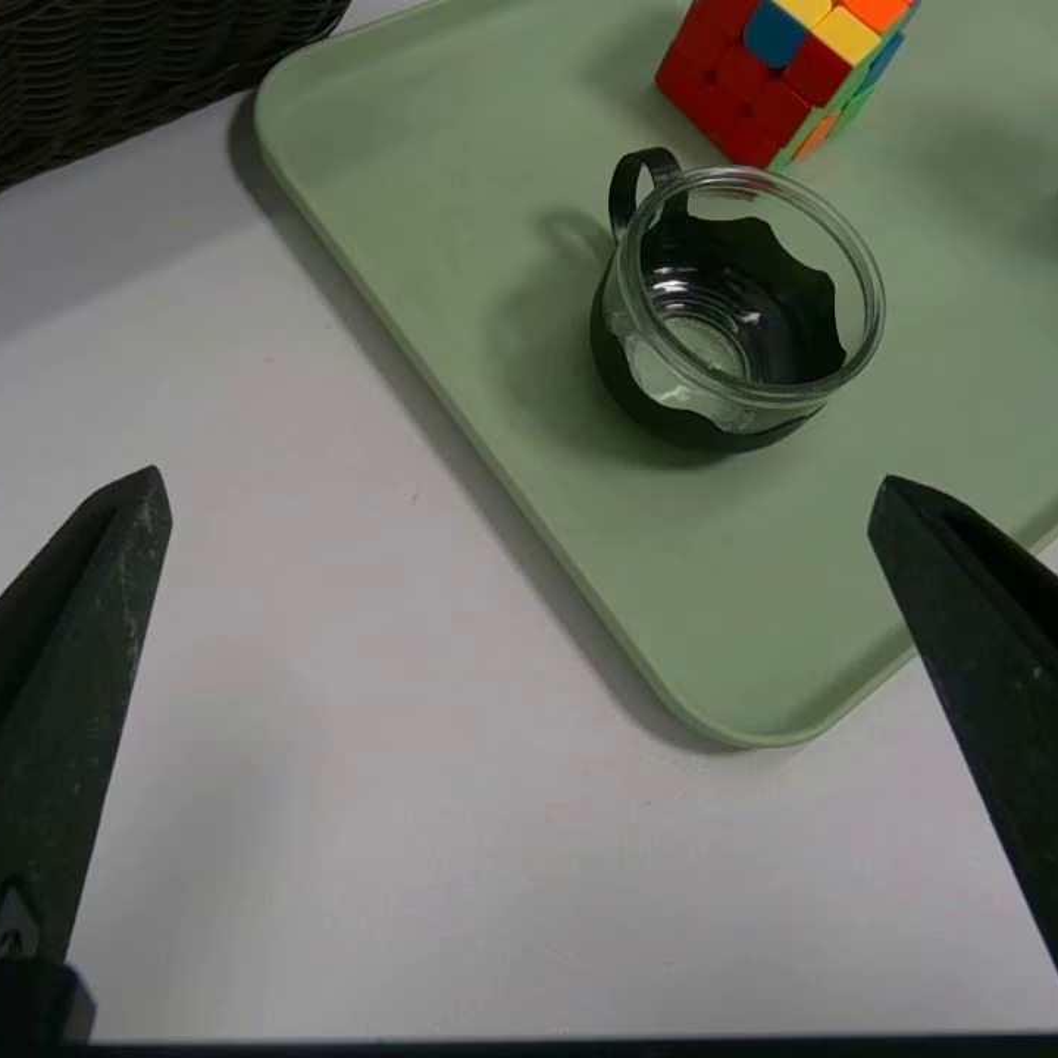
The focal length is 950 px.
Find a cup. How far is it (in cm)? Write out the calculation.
Location: (735, 335)
Endpoints: (720, 450), (758, 171)
Span in pixels = √((758 − 720)² + (450 − 171)²) = 282 px
True span ≈ 8.2 cm
Distance from the camera = focal length × true span ÷ span in pixels = 950 × 8.2 ÷ 282 = 27.6 cm
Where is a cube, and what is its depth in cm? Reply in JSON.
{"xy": [775, 63], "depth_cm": 30.3}
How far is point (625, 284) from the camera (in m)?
0.25
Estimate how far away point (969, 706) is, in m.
0.10
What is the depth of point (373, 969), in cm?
22.8
